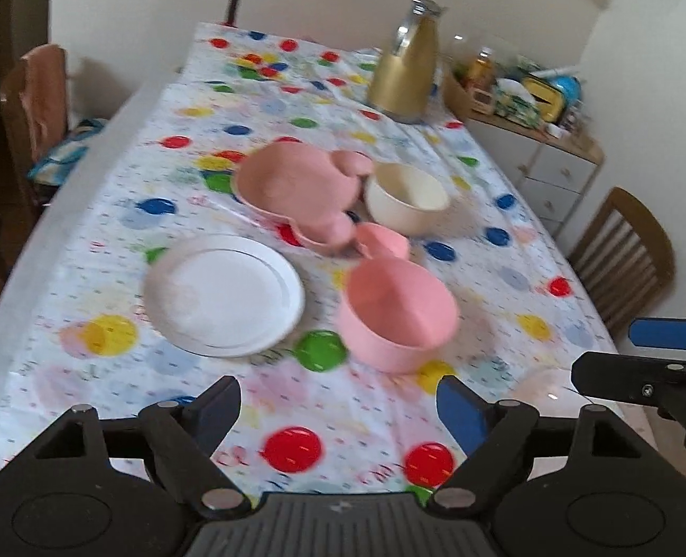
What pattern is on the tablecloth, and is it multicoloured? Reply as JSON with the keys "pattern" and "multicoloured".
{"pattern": "balloons or spots", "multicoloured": true}
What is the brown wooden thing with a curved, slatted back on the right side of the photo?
A wooden chair
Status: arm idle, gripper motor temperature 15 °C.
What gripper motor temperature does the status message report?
15 °C
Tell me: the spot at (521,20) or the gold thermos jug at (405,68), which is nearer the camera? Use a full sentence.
The spot at (521,20) and the gold thermos jug at (405,68) differ in depth, and the closer of them is the gold thermos jug at (405,68).
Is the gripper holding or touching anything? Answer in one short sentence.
The gripper's jaws are open and not holding anything.
